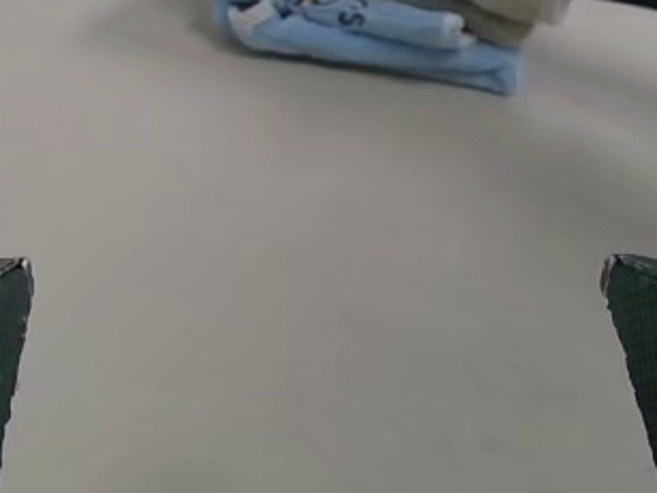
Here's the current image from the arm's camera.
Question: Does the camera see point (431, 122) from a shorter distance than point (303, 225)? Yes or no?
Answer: no

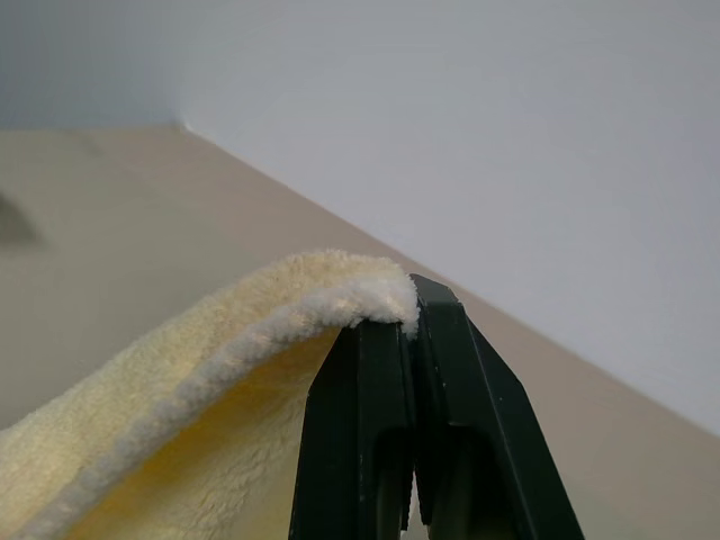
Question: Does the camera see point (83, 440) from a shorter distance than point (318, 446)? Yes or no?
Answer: no

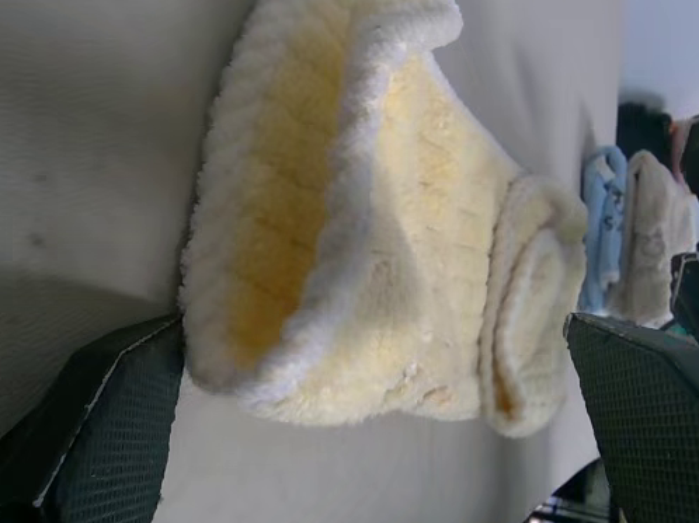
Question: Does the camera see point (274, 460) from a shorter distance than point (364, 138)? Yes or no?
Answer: no

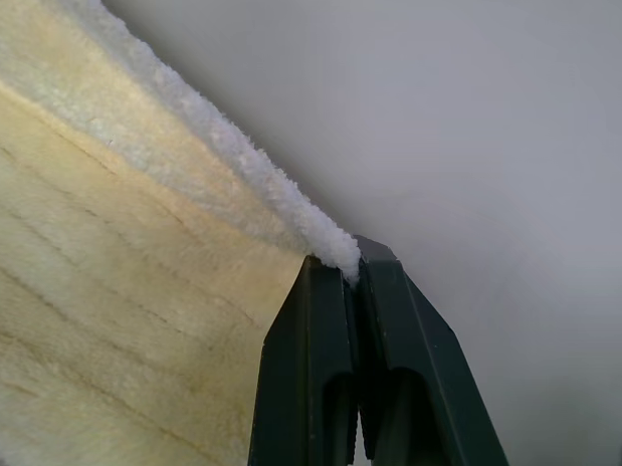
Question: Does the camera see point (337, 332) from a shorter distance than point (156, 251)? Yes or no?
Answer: yes

